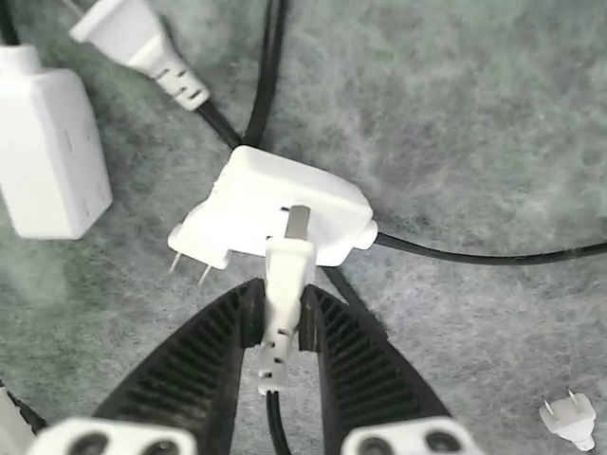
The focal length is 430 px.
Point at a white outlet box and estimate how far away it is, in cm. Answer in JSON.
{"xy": [47, 142], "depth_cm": 12.3}
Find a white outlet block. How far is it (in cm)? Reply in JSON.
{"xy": [276, 213], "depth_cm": 13.6}
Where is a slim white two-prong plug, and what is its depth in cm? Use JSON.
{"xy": [283, 285], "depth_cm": 12.9}
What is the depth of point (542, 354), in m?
0.203
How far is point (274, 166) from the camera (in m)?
0.133
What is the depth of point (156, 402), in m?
0.082
